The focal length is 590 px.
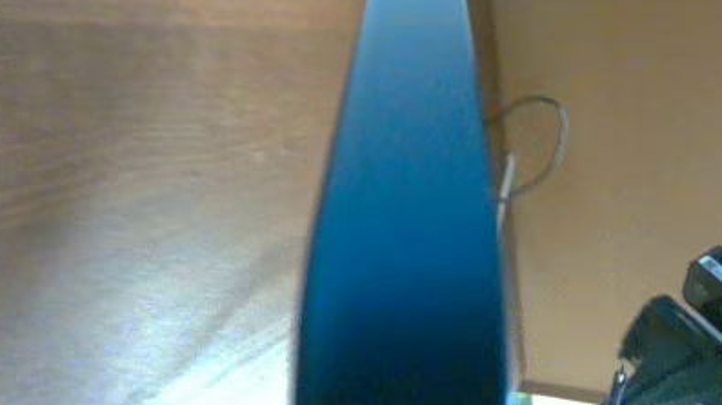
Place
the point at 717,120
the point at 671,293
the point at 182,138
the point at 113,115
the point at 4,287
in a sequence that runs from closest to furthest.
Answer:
the point at 4,287 → the point at 113,115 → the point at 182,138 → the point at 717,120 → the point at 671,293

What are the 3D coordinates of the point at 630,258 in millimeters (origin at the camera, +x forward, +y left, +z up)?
(971, -459, -97)

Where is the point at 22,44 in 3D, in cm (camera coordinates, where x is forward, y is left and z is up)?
(32.3, 17.6, 8.3)

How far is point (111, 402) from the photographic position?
1.213 ft

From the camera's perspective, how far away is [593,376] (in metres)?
1.042

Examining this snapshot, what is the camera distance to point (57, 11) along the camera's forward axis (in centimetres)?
33.9

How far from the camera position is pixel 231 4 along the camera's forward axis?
0.455 m

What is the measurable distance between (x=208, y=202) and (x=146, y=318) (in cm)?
8.9

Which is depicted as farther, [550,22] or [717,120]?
[550,22]

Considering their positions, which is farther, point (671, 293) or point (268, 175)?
point (671, 293)

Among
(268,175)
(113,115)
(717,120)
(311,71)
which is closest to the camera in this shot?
(113,115)

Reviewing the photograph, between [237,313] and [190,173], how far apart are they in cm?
11.2

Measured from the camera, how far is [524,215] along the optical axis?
1.055 meters

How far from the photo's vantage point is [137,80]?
382 millimetres

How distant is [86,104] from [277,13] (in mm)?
198

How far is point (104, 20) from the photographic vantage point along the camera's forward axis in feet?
1.188

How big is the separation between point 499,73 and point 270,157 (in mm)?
657

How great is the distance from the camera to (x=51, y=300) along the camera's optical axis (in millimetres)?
338

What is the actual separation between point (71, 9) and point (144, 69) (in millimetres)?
55

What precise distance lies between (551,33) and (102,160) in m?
0.815

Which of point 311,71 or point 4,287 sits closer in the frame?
point 4,287

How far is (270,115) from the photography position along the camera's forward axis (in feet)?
1.614

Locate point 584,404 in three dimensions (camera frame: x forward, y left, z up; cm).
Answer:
(105.0, -40.4, -36.5)
